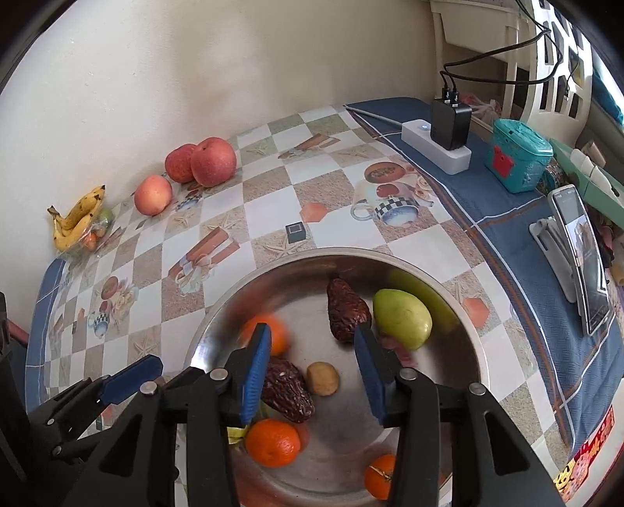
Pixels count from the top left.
Could you tell me how far apart the surface at (270, 357) and the surface at (456, 307) really are?
Approximately 144 mm.
What's the range from the camera to the surface at (204, 209)?
The surface at (204, 209) sits about 313 mm away.
With the surface at (456, 321) as zero, what's the depth of the surface at (494, 280)?
By about 30 mm.
Of the surface at (456, 307) and the surface at (289, 140), which sits deeper in the scene?
That would be the surface at (289, 140).
As seen in the photo, which lies farther from the camera: the surface at (327, 177) or the surface at (270, 357)?
The surface at (327, 177) is farther.
